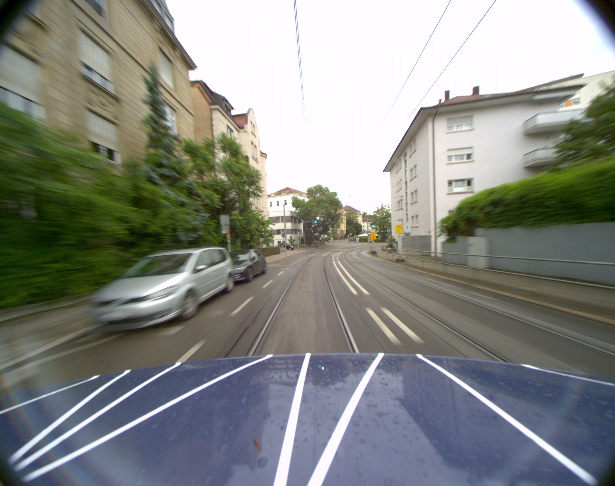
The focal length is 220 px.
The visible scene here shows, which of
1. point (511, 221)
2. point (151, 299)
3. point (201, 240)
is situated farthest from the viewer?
point (201, 240)

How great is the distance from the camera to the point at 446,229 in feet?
42.6

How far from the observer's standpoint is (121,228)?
774 cm

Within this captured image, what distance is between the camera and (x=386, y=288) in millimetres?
7887

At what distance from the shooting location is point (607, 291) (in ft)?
19.0

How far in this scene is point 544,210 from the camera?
7.27 meters

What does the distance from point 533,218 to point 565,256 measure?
1616mm

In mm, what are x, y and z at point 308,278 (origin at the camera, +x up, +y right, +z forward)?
(-1613, 3, 10730)

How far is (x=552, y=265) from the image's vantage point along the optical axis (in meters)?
7.07

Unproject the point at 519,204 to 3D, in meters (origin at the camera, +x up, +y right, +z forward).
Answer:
(1.52, 7.91, 8.10)

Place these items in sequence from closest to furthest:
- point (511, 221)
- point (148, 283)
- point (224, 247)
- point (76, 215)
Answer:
point (148, 283)
point (76, 215)
point (511, 221)
point (224, 247)

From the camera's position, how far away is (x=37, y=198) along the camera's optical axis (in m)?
4.57

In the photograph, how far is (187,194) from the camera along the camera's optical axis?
1320 cm

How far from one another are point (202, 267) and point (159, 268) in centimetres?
123

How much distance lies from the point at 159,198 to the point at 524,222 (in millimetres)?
15062

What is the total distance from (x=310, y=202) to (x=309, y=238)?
12.3 metres

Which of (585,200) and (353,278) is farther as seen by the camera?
(353,278)

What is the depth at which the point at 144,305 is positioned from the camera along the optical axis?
4.07 metres

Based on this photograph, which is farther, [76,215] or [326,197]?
[326,197]

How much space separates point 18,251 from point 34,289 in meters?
1.02

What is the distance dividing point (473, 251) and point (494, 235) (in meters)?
1.12

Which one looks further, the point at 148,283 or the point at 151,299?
the point at 148,283

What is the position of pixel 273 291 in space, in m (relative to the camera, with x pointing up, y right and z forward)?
(-1.66, -1.25, 7.72)
